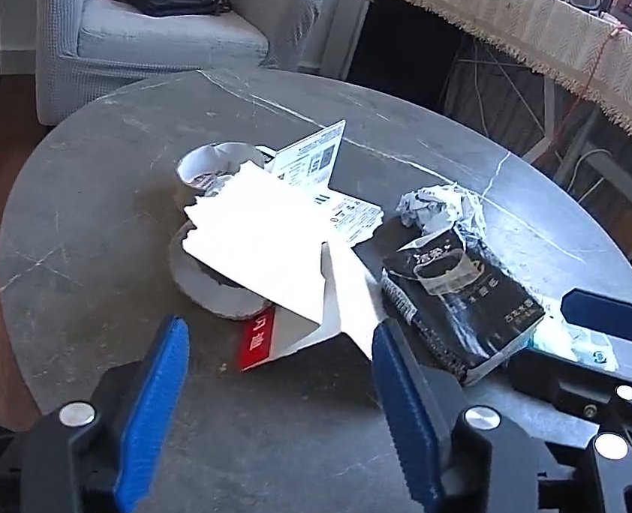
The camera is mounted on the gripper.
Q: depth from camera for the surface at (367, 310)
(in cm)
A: About 20.2 cm.
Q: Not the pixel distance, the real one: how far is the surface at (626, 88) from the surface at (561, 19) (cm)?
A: 23.4 cm or so.
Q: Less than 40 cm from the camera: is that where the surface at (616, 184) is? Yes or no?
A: no
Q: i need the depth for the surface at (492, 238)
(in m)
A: Looks like 0.321 m.
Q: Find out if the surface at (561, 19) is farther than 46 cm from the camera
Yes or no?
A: yes
